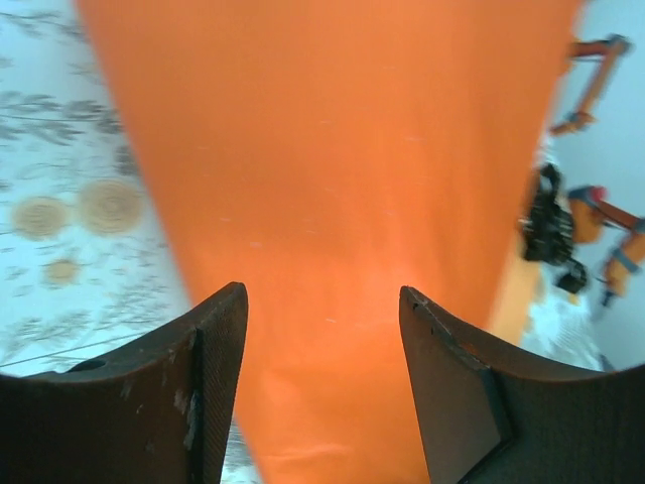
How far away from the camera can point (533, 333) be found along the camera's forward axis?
0.503 metres

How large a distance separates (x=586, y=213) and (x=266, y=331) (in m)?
0.594

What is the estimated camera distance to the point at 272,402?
1.007 ft

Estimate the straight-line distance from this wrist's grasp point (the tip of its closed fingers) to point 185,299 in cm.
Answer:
17.9

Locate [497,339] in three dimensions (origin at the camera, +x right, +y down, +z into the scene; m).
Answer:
(0.042, 0.022, 0.091)

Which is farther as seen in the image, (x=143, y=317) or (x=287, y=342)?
(x=287, y=342)

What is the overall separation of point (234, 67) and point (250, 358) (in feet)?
0.713

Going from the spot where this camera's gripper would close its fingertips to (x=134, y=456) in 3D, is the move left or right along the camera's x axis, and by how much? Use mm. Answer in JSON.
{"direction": "left", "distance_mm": 32}

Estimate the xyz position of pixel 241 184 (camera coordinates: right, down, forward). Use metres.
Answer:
(-0.059, -0.045, 0.300)

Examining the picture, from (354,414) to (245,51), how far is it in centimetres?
30.2

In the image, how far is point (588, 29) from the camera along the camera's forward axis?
62.4 cm

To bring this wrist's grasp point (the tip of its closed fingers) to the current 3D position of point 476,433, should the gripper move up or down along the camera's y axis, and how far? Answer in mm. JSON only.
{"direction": "down", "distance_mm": 17}

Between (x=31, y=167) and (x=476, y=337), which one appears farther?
(x=31, y=167)

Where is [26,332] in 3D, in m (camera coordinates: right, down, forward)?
(-0.182, 0.056, 0.244)

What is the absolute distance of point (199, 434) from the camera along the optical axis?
0.095m

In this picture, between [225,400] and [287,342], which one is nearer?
[225,400]

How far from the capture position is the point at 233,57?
0.283 m

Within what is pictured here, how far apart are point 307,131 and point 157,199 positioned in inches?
4.88

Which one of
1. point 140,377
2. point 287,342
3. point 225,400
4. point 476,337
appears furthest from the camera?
point 287,342

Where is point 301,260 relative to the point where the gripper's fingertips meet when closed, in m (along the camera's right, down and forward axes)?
(-0.015, -0.004, 0.170)

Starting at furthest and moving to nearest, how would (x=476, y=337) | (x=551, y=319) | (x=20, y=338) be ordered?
(x=551, y=319), (x=20, y=338), (x=476, y=337)

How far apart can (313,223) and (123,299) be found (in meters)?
0.150

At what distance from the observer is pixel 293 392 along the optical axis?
0.316 meters

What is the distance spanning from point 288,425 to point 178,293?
0.134 metres

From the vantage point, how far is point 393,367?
0.359 metres

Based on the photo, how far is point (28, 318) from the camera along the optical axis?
24.5 cm

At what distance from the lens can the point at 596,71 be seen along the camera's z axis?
616mm
